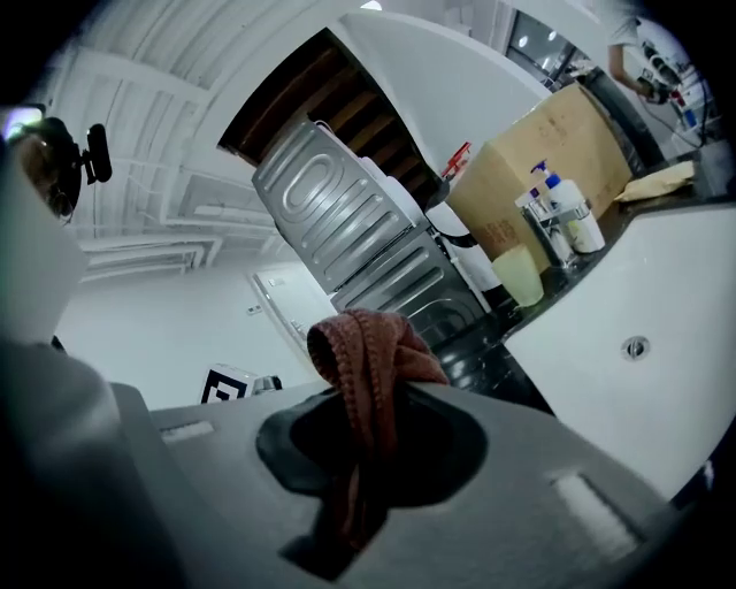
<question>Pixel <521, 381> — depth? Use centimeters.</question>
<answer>about 16.2 centimeters</answer>
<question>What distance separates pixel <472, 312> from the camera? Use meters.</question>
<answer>about 0.612 meters</answer>
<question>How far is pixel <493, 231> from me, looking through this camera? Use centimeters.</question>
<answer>about 54.8 centimeters</answer>
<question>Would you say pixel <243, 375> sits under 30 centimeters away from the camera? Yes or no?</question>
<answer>yes</answer>
